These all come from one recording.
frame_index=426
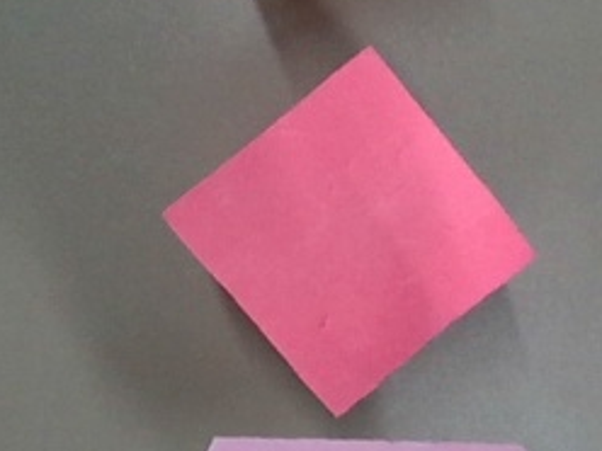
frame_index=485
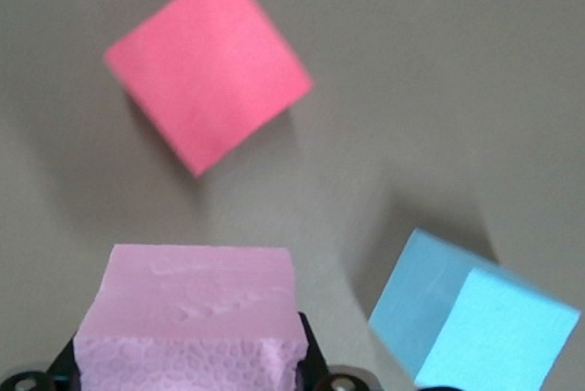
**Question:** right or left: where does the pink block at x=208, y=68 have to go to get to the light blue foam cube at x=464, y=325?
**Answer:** Right

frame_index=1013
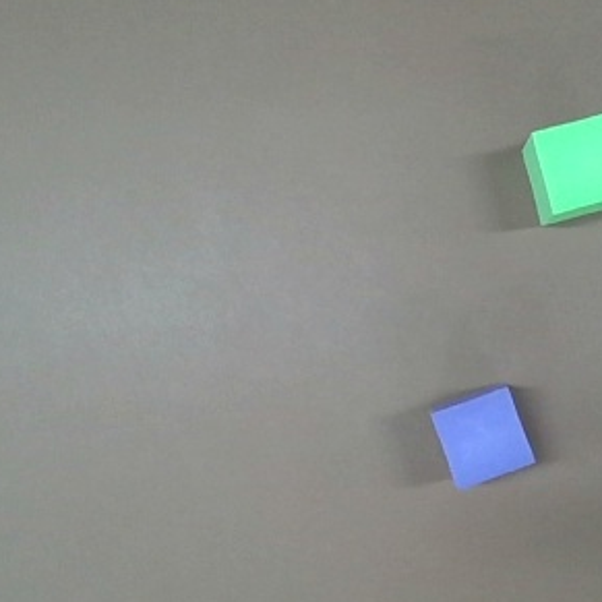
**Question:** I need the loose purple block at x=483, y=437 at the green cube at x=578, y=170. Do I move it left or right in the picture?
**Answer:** Right

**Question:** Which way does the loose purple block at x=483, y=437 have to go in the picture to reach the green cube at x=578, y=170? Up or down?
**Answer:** Up

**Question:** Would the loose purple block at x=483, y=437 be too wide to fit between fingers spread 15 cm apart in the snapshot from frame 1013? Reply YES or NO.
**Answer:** NO

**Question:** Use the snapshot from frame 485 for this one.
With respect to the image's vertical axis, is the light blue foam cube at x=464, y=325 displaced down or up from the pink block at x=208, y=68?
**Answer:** Down

